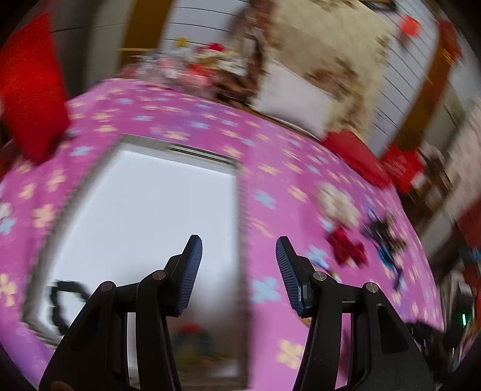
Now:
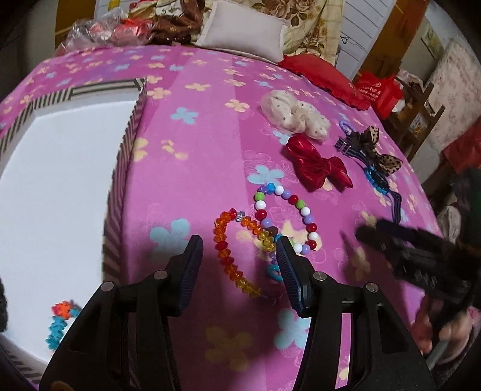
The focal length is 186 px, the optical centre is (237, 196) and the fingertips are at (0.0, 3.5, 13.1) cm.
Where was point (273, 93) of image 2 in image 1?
[322, 185]
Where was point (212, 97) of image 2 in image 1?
[280, 182]
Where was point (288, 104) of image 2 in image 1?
[331, 197]
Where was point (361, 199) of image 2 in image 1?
[373, 275]
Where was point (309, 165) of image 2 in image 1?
[342, 248]
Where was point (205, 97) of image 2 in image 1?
[275, 182]
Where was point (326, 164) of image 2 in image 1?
[353, 249]
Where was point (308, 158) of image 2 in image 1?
[343, 244]
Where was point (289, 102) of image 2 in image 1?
[332, 194]
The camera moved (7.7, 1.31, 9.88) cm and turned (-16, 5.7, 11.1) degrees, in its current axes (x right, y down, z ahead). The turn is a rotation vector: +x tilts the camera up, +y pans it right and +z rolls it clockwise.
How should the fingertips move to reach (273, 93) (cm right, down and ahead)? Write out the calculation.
In image 1: (322, 185)
Lens distortion: too large to triangulate
Depth by eye ≈ 26.8 cm
Right of the camera ≈ 5.8 cm
Down from the camera ≈ -16.9 cm
From the fingertips = (right, down, depth) - fingertips = (5.8, -16.9, 26.8) - (0.0, 3.5, 13.1) = (5.8, -20.4, 13.7) cm
Is that point where the fingertips would close? no
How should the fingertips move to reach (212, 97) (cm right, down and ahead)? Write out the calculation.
In image 1: (280, 182)
Lens distortion: too large to triangulate
Depth by eye ≈ 26.6 cm
Right of the camera ≈ -4.2 cm
Down from the camera ≈ -15.9 cm
From the fingertips = (right, down, depth) - fingertips = (-4.2, -15.9, 26.6) - (0.0, 3.5, 13.1) = (-4.2, -19.4, 13.5) cm
Is that point where the fingertips would close? no
